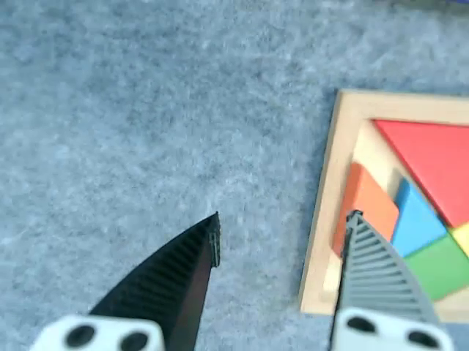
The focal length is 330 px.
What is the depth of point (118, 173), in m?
0.16
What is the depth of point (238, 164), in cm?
15.3
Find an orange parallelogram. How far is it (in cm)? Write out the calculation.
Pixel: (366, 205)
Endpoints: (340, 207), (396, 221)
Span in the image = √((396 - 340)² + (221 - 207)²) = 58 px
Actual span ≈ 2.7 cm
Depth = focal length × actual span / span in the image = 330 × 2.7 / 58 = 15.4 cm
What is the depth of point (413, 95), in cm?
13.0
